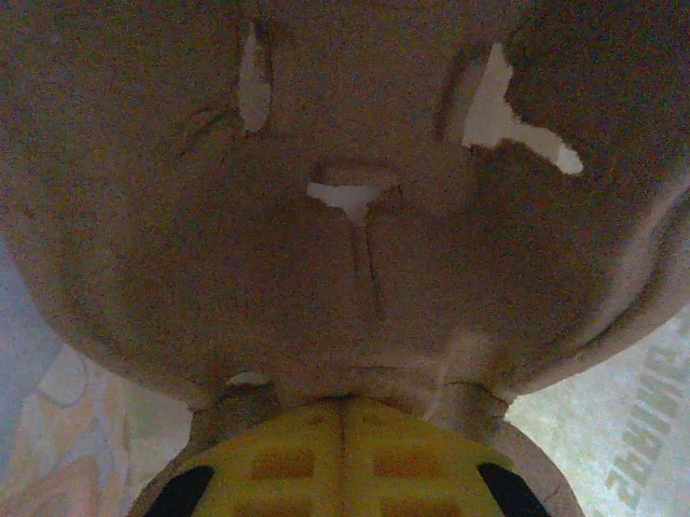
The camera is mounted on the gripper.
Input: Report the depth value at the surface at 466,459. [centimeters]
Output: 6.4 centimeters
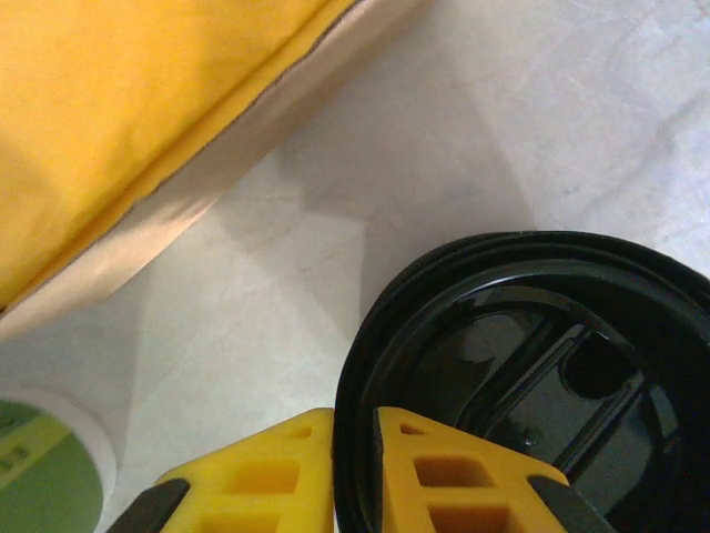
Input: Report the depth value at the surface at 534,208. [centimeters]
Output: 13.7 centimeters
